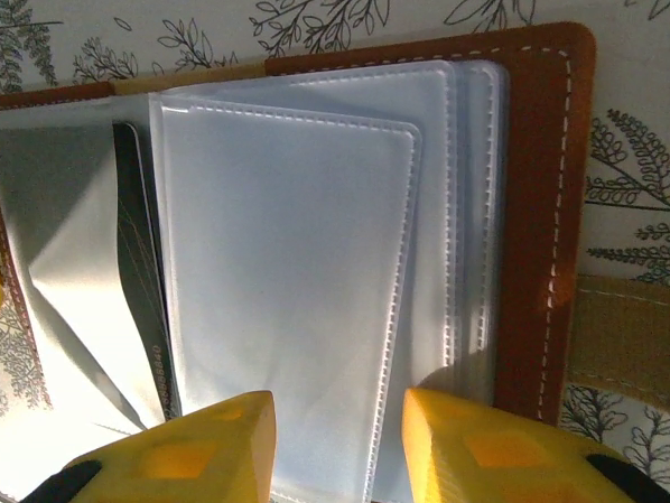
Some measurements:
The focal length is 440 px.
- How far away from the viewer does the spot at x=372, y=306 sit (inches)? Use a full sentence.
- From the lens, the spot at x=372, y=306 is about 3.5 inches away.
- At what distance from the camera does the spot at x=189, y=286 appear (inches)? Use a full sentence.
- Measured from the camera, the spot at x=189, y=286 is 4.1 inches away.
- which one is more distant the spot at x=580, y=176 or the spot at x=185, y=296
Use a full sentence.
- Comparing how far the spot at x=580, y=176 and the spot at x=185, y=296 are from the camera, the farther is the spot at x=185, y=296.
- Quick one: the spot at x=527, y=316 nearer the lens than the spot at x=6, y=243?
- Yes
